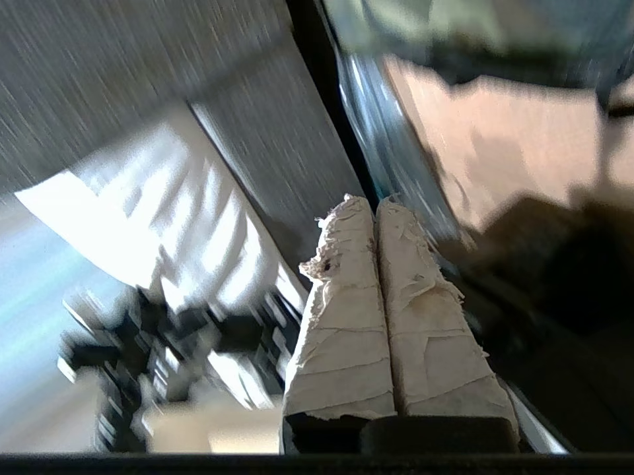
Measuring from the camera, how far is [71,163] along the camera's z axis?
668mm

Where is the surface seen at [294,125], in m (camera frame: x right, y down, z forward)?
(-0.041, -0.208, 0.789)

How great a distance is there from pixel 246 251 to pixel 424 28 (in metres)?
0.60

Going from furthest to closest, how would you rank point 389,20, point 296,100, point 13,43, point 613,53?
point 296,100 > point 13,43 > point 389,20 > point 613,53

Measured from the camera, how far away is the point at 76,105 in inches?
25.26

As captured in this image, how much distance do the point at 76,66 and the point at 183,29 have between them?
6.41 inches

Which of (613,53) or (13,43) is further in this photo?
(13,43)

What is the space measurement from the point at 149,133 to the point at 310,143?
28.2cm

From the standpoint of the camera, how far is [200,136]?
2.407 ft

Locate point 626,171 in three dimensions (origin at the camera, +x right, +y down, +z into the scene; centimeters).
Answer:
(32.5, -7.0, 42.7)

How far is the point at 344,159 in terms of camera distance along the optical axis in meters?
0.85

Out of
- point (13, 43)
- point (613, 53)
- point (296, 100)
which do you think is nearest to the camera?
point (613, 53)

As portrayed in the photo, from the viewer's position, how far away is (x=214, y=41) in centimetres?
67.2

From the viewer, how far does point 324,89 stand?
2.634 feet

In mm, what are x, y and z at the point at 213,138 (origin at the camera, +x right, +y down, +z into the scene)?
(-176, -171, 739)

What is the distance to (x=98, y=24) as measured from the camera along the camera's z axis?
61.5 cm

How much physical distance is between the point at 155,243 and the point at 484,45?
0.65 m

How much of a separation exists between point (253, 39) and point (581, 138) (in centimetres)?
50.5

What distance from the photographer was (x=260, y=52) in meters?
0.70

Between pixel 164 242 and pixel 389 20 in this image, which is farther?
pixel 164 242

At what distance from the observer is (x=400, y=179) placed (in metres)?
0.80

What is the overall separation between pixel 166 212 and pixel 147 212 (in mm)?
30

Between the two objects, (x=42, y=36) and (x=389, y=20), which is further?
(x=42, y=36)
